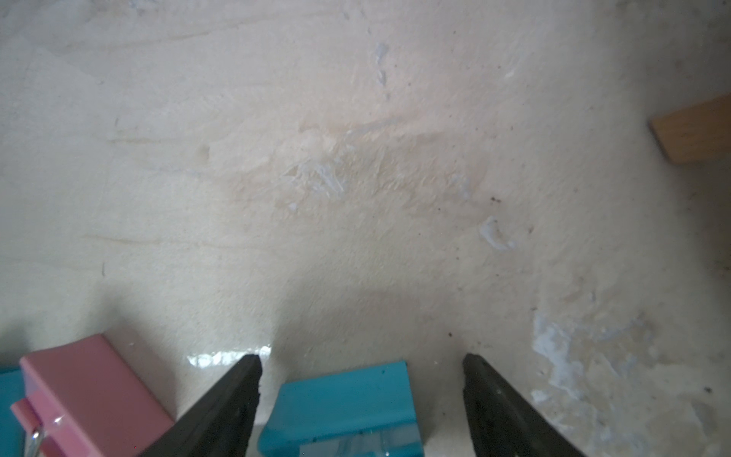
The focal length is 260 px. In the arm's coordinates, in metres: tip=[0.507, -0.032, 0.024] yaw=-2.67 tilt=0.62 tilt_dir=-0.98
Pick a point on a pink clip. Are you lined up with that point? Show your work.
Pink clip: at (86, 392)
Spot straight below the gripper: (363, 369)
Error right in the image ≈ -0.102 m
Error up in the image ≈ -0.008 m
Image right, in the arm's axes = (cos(yaw), sin(yaw)) = (cos(-2.67), sin(-2.67)) = (-0.891, -0.454)
Image up, in the arm's axes = (-sin(yaw), cos(yaw)) = (0.454, -0.891)
Move = error right × image right + error up × image up = -0.102 × (-0.891, -0.454) + (-0.008) × (0.454, -0.891) = (0.087, 0.053) m
Goal = tip + move = (0.507, -0.032) + (0.087, 0.053) = (0.594, 0.021) m
Distance to move = √(0.087² + 0.053²) = 0.102 m
Lined up (within 0.02 m)? 0.102 ≥ 0.02, so no
